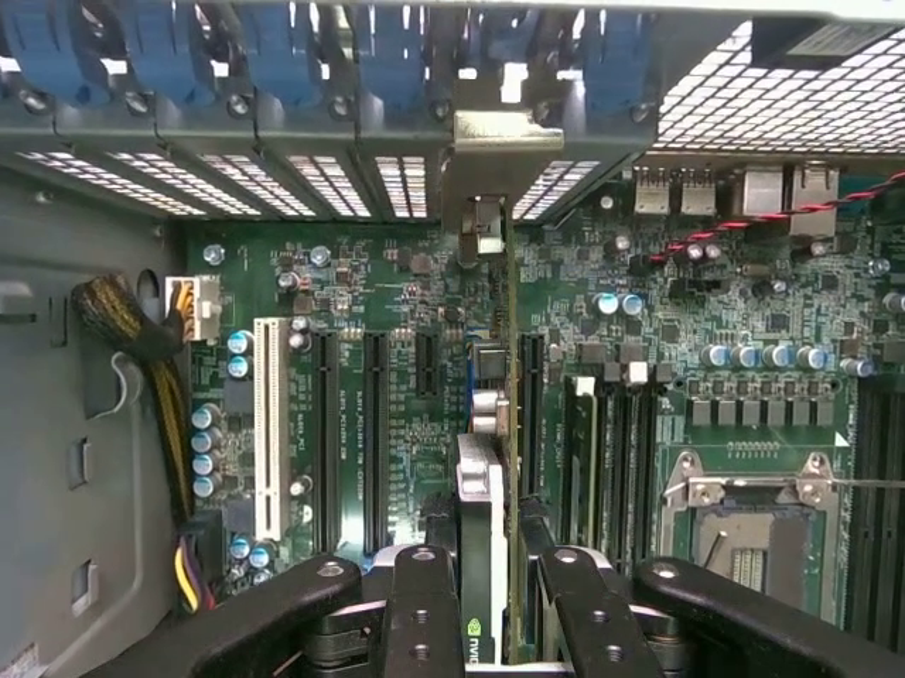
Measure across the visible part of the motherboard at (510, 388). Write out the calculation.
True size ≈ 27.4 cm
Edges: (191, 373), (857, 406)
Size in the image = √((857 - 191)² + (406 - 373)²) = 667 px
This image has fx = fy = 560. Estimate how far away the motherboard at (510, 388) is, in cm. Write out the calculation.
Distance = focal length × true size / size in the image = 560 × 27.4 / 667 = 23.0 cm
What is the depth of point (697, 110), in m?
0.149
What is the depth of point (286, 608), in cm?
8.8
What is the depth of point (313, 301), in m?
0.221
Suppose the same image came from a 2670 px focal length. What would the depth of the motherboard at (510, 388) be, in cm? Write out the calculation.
Distance = focal length × true size / size in the image = 2670 × 27.4 / 667 = 109.7 cm
